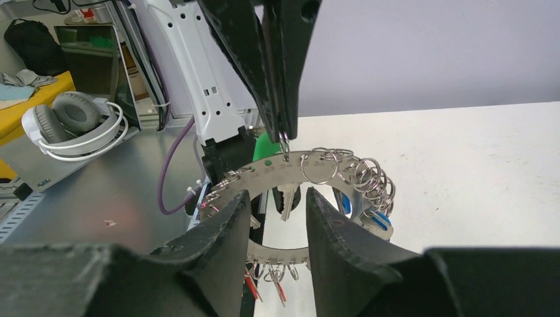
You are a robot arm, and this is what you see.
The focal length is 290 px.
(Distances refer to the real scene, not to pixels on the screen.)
1. Measure how far pixel (194, 102) and pixel (357, 140) are from each other.
35.4 centimeters
2. Which one is more distant from the lens: pixel (357, 140) or pixel (54, 59)?
Pixel (54, 59)
3. Please estimate how far pixel (465, 63) lies from pixel (414, 240).
44.9 centimeters
